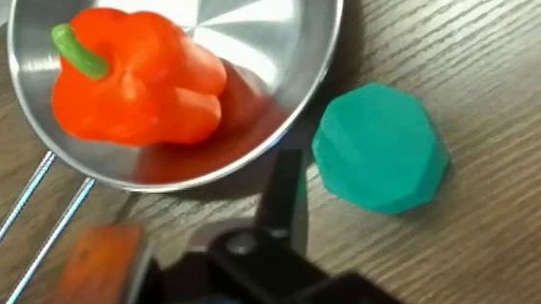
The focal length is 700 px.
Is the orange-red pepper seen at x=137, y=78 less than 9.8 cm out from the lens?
No.
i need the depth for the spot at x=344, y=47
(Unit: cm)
26.5
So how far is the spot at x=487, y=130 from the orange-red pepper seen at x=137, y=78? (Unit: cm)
12.0
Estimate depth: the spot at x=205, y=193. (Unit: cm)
27.8
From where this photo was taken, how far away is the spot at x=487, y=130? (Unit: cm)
24.0
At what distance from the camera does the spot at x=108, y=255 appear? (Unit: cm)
11.4
